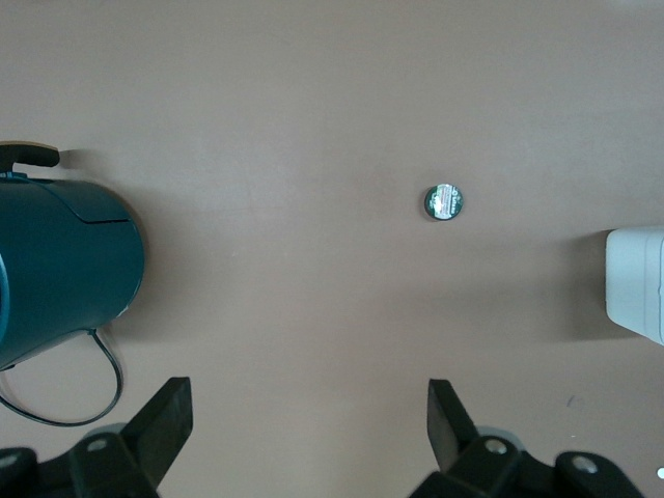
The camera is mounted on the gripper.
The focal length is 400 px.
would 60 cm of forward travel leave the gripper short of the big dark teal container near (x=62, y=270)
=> no
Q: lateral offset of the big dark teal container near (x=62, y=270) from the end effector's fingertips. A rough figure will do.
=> left by 29 cm
